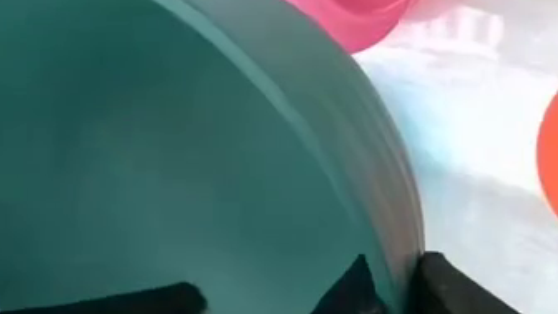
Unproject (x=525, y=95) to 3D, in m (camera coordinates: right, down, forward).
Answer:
(0.142, -0.036, 0.297)

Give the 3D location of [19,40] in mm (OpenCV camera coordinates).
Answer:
(-61, -27, 137)

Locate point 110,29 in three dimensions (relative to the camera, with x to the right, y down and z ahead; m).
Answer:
(-0.040, -0.031, 0.137)

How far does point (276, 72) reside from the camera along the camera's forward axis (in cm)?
7.9

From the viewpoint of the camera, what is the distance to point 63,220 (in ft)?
0.565

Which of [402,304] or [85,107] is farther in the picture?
[85,107]

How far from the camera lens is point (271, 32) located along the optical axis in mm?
90

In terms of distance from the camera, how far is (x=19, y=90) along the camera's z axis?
15.0 centimetres

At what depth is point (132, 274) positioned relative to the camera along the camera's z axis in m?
0.180

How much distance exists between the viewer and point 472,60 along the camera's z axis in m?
0.311

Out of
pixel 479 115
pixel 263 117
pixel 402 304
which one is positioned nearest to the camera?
pixel 402 304

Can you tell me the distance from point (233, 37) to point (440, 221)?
321 mm

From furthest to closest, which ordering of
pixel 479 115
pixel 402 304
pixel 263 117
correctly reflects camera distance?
pixel 479 115 > pixel 263 117 > pixel 402 304

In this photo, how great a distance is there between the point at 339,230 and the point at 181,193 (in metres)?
0.055

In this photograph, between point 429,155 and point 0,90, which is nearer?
point 0,90

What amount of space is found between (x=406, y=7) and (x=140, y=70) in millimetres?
206

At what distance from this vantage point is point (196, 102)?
15.3cm

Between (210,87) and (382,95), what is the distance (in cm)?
23.3

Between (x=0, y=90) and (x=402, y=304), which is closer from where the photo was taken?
(x=402, y=304)

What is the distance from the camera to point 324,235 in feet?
0.491

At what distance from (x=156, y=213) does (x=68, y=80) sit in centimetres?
4.8

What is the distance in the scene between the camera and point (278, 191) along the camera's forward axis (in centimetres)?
15.7

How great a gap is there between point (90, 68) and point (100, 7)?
0.024 m
